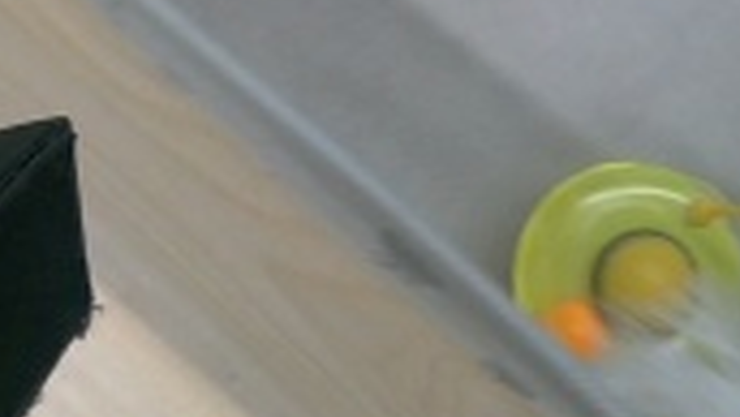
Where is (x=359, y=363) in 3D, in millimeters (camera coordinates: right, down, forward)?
(-4, 61, 384)

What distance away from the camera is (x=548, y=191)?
38.2 cm

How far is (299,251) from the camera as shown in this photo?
1.270 feet

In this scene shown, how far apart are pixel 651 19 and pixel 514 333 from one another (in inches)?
9.49

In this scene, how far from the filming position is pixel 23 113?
39.3 centimetres

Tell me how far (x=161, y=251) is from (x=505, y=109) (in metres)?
0.15

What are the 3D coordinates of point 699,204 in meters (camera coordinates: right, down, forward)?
(0.131, -0.002, 0.369)

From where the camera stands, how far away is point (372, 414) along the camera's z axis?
15.06 inches

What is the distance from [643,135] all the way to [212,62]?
0.24 m

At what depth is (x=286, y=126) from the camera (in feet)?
0.63

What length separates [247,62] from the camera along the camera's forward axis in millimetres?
387

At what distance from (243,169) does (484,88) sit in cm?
10.5

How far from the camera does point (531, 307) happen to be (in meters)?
0.37

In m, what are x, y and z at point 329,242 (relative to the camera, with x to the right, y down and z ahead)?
(-0.016, 0.013, 0.388)

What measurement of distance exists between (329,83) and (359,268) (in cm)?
7.7

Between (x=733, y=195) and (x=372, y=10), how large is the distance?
0.553 feet

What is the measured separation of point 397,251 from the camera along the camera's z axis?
20.6cm

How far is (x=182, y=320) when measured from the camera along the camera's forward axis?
38.6 cm
